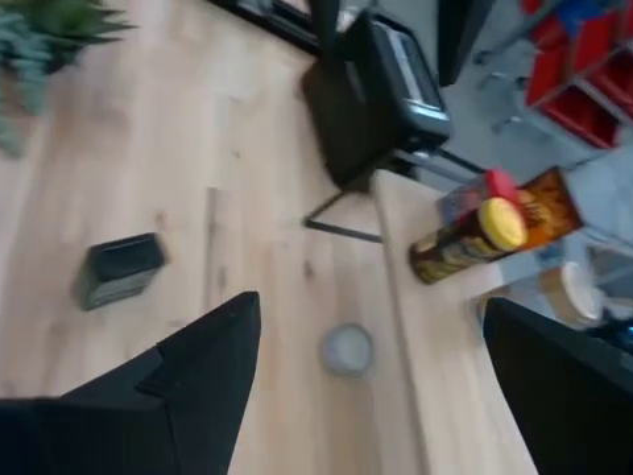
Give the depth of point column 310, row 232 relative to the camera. 580 mm
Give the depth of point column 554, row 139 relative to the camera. 3537 mm
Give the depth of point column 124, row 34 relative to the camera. 540 mm
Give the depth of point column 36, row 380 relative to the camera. 348 mm
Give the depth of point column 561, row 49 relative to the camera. 2913 mm
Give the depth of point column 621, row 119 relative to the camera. 3041 mm
